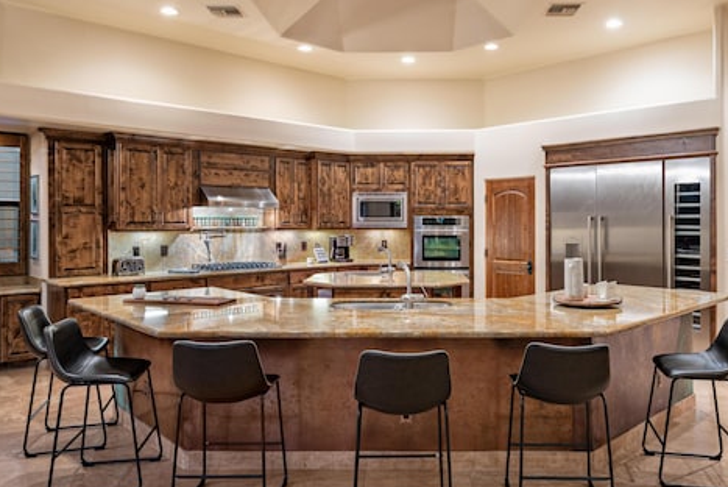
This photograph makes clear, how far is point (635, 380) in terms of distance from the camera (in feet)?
12.0

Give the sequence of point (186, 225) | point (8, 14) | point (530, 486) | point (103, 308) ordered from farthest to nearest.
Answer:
point (186, 225) → point (8, 14) → point (103, 308) → point (530, 486)

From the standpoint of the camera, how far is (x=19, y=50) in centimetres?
574

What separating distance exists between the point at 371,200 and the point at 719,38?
15.1 ft

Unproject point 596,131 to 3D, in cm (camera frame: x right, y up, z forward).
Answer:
(273, 131, 629)

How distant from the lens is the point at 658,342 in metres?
3.91

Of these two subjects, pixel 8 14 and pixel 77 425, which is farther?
pixel 8 14

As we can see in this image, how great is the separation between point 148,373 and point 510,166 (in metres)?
5.28

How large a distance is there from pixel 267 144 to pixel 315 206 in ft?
3.68

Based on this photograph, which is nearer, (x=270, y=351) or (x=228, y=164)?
(x=270, y=351)

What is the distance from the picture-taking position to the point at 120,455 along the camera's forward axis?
12.3 ft

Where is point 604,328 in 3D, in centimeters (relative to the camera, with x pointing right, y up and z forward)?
(131, -46, 295)

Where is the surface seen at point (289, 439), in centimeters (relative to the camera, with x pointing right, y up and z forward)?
(-45, -119, 341)

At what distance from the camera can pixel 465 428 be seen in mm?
3320

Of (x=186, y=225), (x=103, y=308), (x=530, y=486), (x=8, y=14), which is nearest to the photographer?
(x=530, y=486)

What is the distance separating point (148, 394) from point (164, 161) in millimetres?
3445

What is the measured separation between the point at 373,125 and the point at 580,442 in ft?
19.7

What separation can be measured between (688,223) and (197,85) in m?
5.97

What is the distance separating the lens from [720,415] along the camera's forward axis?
4.19 m

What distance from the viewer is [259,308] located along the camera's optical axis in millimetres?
3777

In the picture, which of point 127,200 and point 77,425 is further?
point 127,200

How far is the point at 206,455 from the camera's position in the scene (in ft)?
11.2

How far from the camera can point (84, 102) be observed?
580 centimetres
